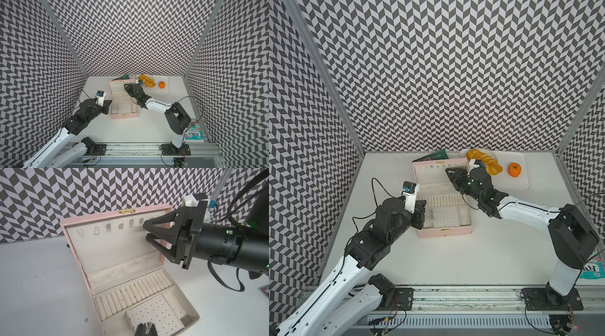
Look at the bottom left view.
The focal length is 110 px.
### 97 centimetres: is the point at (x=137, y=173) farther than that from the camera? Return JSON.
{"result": false}

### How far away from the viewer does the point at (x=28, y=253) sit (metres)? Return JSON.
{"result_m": 0.439}

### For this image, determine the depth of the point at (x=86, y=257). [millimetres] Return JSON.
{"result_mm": 255}

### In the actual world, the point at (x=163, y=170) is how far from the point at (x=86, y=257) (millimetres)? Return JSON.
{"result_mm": 516}

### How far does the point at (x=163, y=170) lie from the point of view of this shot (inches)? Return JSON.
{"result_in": 21.2}

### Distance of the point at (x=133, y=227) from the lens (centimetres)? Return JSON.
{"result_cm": 26.8}

